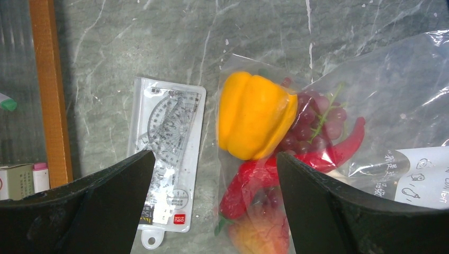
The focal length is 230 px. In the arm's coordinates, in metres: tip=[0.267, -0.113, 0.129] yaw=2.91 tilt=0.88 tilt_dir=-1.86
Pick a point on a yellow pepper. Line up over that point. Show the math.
Yellow pepper: at (258, 108)
Going straight down, the gripper lands at: (211, 142)
Error right in the picture ≈ 0.038 m
Error up in the picture ≈ 0.035 m
Picture right, in the arm's axes = (cos(yaw), sin(yaw)) = (cos(2.91), sin(2.91)) = (-0.973, 0.230)
Picture up, in the arm's axes = (-sin(yaw), cos(yaw)) = (-0.230, -0.973)
Move = error right · picture right + error up · picture up = 0.038 · (-0.973, 0.230) + 0.035 · (-0.230, -0.973) = (-0.045, -0.025) m
Goal = tip + move = (0.267, -0.113) + (-0.045, -0.025) = (0.222, -0.138) m
Distance to move = √((-0.045)² + (-0.025)²) = 0.051 m
Already lined up (within 0.02 m)? 0.051 ≥ 0.02, so no
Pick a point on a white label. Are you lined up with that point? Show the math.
White label: at (423, 184)
Going straight down, the gripper lands at: (211, 142)
Error right in the picture ≈ 0.172 m
Error up in the picture ≈ -0.027 m
Picture right, in the arm's axes = (cos(yaw), sin(yaw)) = (cos(2.91), sin(2.91)) = (-0.973, 0.230)
Picture up, in the arm's axes = (-sin(yaw), cos(yaw)) = (-0.230, -0.973)
Move = error right · picture right + error up · picture up = 0.172 · (-0.973, 0.230) + (-0.027) · (-0.230, -0.973) = (-0.161, 0.066) m
Goal = tip + move = (0.267, -0.113) + (-0.161, 0.066) = (0.106, -0.047) m
Distance to move = √((-0.161)² + 0.066²) = 0.174 m
Lined up (within 0.02 m)? 0.174 ≥ 0.02, so no
